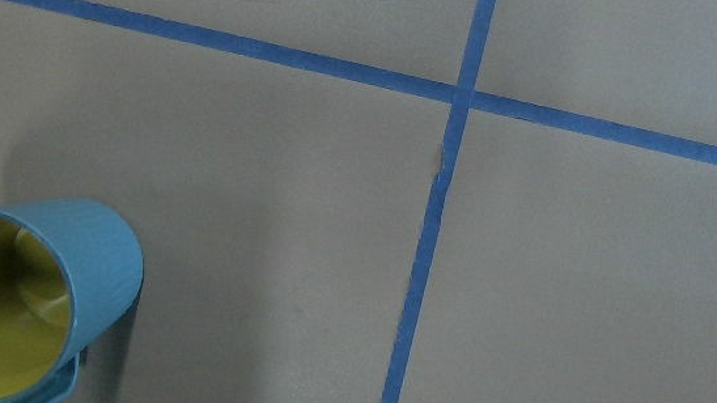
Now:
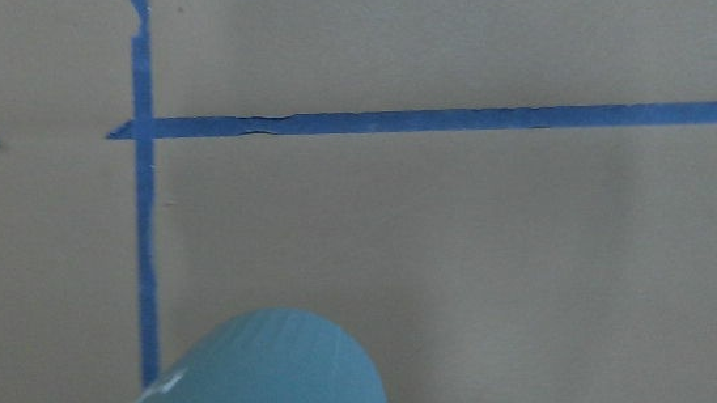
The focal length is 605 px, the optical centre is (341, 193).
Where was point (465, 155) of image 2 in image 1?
[27, 27]
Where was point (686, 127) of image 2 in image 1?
[207, 50]
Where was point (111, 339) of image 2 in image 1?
out of view
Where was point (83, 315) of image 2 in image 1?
out of view
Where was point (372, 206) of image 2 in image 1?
out of view
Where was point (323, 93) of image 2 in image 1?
out of view
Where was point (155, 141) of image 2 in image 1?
out of view
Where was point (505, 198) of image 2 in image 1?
[52, 71]
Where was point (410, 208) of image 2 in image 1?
out of view
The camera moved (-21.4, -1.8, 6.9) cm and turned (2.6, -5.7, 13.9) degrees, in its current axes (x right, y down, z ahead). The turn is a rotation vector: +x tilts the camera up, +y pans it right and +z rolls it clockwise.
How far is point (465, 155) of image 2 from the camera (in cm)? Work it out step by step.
Same point in image 1: (27, 27)
Lens distortion: small
With the camera's turn undone = (27, 27) rotated by (-2.6, 5.7, -13.9) degrees = (76, 131)
Disparity in x = 76 − 465 = -389 px
Pixels from centre = 76 − 341 = -265 px
Depth = (focal length × move right − pixels from centre × move ahead) / disparity = (605 × (-21.4) − (-265) × 6.9) / (-389) = (-12947 − (-1828.5)) / (-389) = -11118.5 / (-389) = 28.6 cm
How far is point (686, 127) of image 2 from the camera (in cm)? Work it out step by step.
Same point in image 1: (207, 50)
Lens distortion: small
With the camera's turn undone = (207, 50) rotated by (-2.6, 5.7, -13.9) degrees = (243, 109)
Disparity in x = 243 − 686 = -443 px
Pixels from centre = 243 − 341 = -98 px
Depth = (focal length × move right − pixels from centre × move ahead) / disparity = (605 × (-21.4) − (-98) × 6.9) / (-443) = (-12947 − (-676.2)) / (-443) = -12270.8 / (-443) = 27.7 cm
